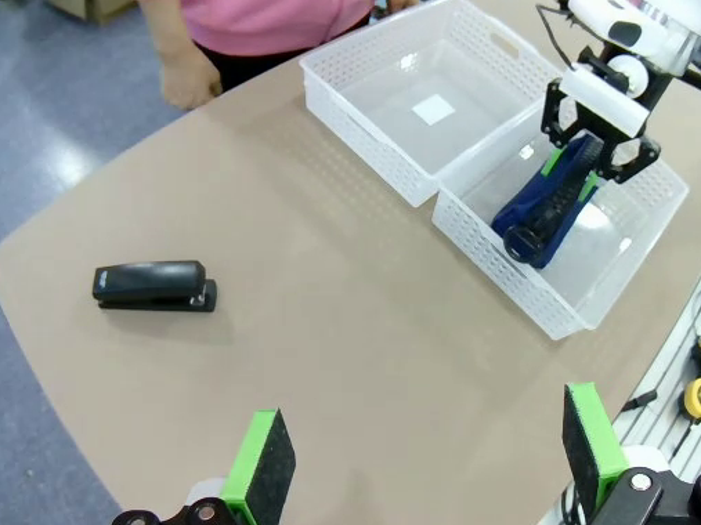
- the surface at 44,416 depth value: 1241 millimeters
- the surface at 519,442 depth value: 452 millimeters
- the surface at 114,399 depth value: 425 millimeters
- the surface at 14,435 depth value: 1200 millimeters
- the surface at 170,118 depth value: 1722 millimeters
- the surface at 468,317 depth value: 507 millimeters
